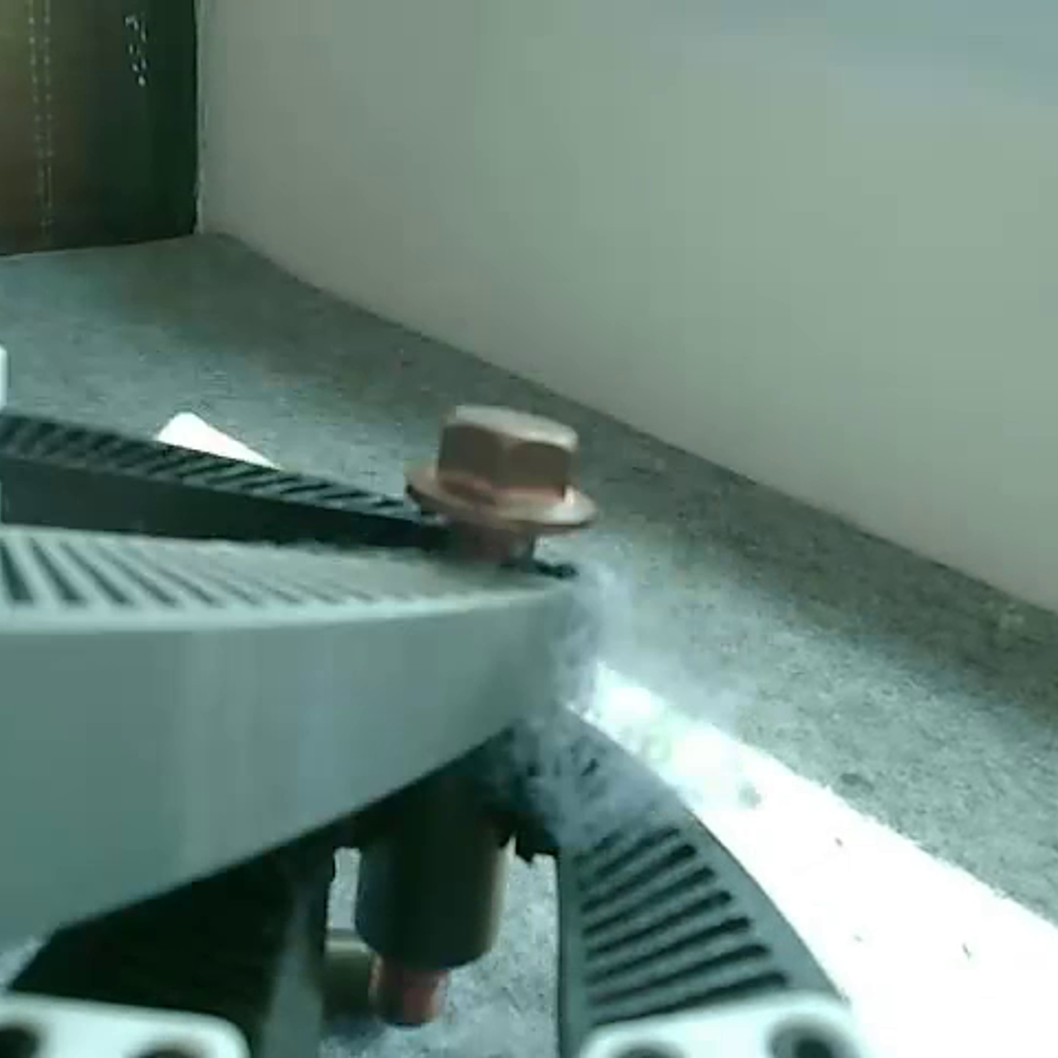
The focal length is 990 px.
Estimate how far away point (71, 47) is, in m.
0.661
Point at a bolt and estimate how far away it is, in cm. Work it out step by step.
Pixel: (501, 479)
Edges: (449, 419), (558, 532)
Span in the image = sqrt((558 - 449)**2 + (532 - 419)**2) = 157 px
Real span ~ 1.7 cm
Depth = focal length * real span / span in the image = 990 * 1.7 / 157 = 10.7 cm
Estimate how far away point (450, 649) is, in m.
0.086
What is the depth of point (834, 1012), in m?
0.074
